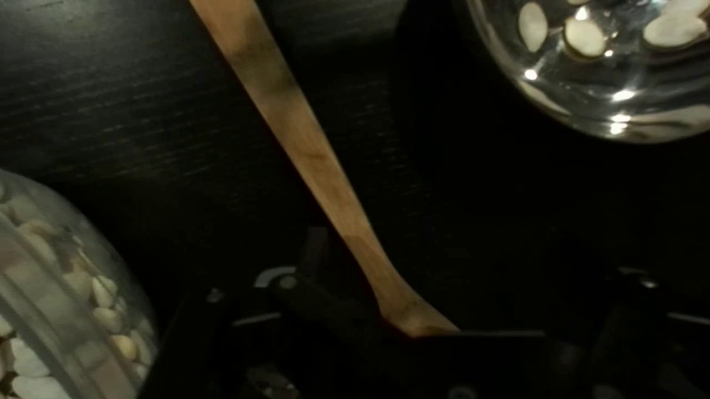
[request] Pixel column 173, row 327 or the spoon at column 310, row 149, which one's closer?
[reply] pixel column 173, row 327
[request] How far away from the viewer does pixel column 293, row 305 sit?
[reply] 10.5 cm
[request] How far would I have to move to get from pixel column 552, row 54 to the spoon at column 310, row 149 in a straight line?
[reply] 11.1 cm
[request] How far away does pixel column 269, row 46 sit from the point where this was shot?
[reply] 16.5 cm
[request] how far between pixel column 425, row 288 and pixel column 335, row 101
[reply] 9.8 cm
